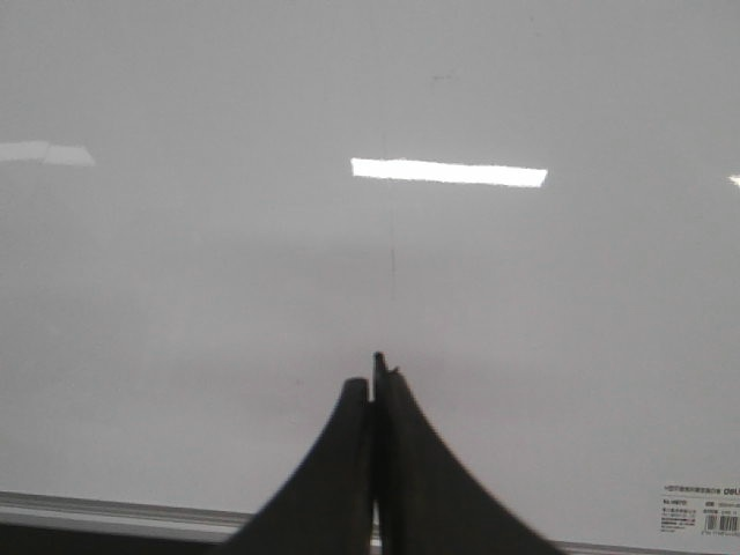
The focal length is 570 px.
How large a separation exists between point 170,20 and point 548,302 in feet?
0.818

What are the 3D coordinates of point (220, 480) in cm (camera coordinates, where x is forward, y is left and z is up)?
(32.2, 8.2, -12.1)

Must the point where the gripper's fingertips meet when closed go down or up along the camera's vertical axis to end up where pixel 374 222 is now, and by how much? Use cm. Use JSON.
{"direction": "up", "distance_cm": 5.4}

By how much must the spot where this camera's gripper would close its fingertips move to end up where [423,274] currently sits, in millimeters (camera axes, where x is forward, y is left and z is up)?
(183, -27, 26)

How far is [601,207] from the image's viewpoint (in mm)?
295

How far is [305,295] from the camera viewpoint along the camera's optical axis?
30.5 centimetres

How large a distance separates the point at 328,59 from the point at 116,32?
116mm

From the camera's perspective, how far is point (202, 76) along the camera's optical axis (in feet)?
1.004

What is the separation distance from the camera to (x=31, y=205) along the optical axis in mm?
316

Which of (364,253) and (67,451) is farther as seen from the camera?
(67,451)

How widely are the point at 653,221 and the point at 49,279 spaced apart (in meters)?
0.326

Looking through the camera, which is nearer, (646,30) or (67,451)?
(646,30)

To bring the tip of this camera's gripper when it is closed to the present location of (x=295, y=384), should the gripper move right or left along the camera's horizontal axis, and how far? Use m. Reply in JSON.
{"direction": "left", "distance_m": 0.042}

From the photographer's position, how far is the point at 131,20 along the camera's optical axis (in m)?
0.307

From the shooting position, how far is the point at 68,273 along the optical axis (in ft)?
1.040

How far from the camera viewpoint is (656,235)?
0.967 ft

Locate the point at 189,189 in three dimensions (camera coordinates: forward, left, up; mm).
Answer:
(309, 96, 41)

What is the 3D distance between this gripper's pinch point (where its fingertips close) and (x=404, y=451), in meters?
0.033

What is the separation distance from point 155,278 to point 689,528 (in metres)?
0.317

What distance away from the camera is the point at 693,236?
294 millimetres

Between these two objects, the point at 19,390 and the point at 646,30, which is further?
the point at 19,390

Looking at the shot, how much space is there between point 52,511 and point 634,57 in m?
0.415

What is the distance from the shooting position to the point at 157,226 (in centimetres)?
31.1

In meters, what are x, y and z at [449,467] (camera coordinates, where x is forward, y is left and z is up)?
(0.079, -0.011, -0.028)

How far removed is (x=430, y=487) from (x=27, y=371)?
32.2 cm
